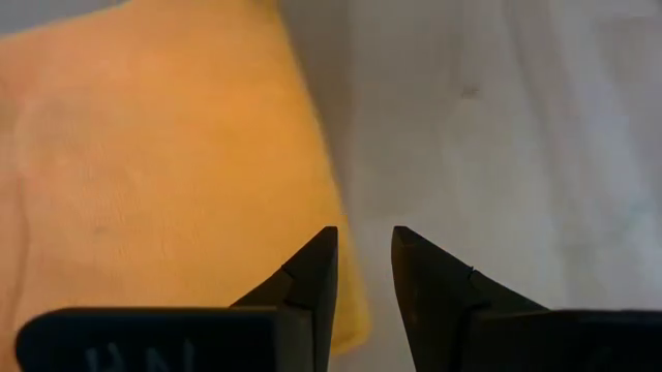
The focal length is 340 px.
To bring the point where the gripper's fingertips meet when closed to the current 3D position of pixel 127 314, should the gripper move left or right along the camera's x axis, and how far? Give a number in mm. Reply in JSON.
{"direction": "left", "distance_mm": 32}

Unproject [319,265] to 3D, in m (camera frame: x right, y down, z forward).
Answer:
(-0.003, 0.017, 0.077)

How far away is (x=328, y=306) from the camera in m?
0.079

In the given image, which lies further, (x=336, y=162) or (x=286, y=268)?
(x=336, y=162)

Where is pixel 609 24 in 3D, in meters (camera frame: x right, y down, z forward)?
(0.169, -0.102, 0.203)

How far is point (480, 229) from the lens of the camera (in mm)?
157

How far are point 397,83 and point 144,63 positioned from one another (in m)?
0.144

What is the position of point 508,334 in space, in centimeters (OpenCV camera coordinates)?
(2.5, 2.0, 4.7)

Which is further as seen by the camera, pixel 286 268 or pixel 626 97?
pixel 626 97

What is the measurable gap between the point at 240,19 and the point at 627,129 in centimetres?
22.0

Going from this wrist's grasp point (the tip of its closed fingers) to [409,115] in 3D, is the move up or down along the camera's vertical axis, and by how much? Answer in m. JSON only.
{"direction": "up", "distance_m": 0.059}

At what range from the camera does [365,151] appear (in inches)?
6.85

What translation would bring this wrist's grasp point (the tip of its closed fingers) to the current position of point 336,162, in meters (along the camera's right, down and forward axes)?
(-0.009, -0.033, 0.063)

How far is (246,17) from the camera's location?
193 mm

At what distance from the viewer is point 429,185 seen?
0.166m

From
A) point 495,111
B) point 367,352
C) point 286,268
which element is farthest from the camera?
point 495,111

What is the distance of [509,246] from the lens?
0.504ft

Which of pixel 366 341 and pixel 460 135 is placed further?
pixel 460 135

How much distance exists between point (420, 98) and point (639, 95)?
121 millimetres

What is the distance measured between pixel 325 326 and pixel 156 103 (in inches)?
6.39

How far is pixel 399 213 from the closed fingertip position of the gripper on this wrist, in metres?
0.056

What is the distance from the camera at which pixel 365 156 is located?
6.81 inches

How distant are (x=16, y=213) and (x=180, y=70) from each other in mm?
109

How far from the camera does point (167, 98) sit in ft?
0.596

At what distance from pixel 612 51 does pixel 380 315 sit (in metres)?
0.205

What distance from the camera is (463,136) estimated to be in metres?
0.176

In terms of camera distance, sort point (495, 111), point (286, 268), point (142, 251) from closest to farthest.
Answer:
point (286, 268) → point (142, 251) → point (495, 111)
